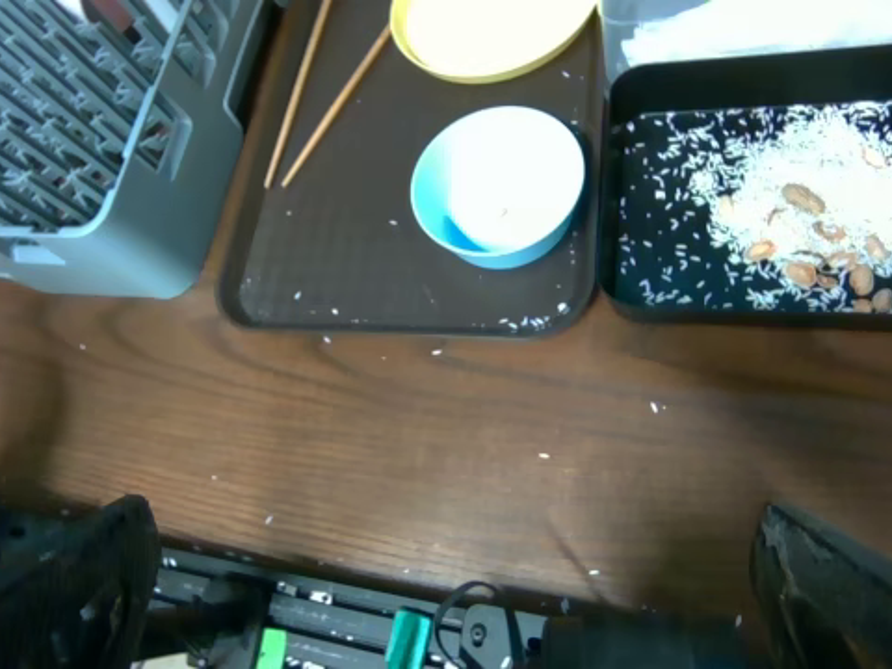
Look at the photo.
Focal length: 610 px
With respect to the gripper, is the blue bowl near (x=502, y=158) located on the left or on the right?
right

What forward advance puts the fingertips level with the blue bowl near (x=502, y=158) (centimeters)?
38.7 cm

